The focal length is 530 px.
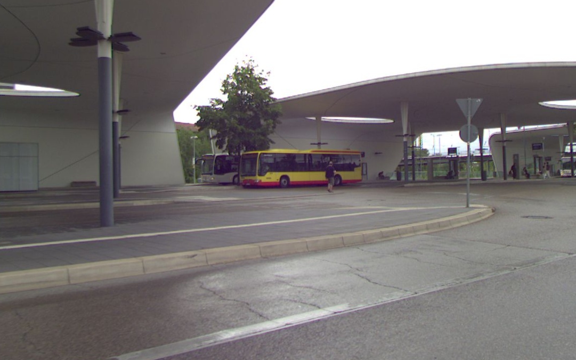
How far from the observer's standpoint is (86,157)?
47.1 m

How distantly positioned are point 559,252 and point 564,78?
3183cm

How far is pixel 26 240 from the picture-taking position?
9.54 meters

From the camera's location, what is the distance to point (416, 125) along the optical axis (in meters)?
66.8

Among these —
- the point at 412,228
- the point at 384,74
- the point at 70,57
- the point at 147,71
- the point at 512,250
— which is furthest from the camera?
the point at 384,74

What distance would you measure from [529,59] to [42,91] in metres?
34.6

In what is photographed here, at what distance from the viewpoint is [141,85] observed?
112 feet

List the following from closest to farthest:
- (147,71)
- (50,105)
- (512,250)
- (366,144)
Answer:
1. (512,250)
2. (147,71)
3. (50,105)
4. (366,144)

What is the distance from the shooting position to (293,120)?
2310 inches

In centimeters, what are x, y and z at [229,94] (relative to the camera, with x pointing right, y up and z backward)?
(-465, 652, -4148)

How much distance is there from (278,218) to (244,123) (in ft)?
99.2

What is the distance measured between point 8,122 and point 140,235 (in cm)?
3895

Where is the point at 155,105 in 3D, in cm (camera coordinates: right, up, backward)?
(-1118, 600, -4412)

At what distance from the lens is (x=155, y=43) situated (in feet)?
78.0

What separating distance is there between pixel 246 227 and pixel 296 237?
2230 millimetres

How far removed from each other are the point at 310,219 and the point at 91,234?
4.94m

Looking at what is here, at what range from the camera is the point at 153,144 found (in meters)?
51.0

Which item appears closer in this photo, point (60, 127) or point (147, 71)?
point (147, 71)

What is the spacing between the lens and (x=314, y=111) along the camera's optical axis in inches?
1946

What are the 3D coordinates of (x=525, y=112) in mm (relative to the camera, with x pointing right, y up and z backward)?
(24991, 6845, -55537)

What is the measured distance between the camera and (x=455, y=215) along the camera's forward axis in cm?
1303

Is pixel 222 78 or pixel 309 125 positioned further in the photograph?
pixel 309 125
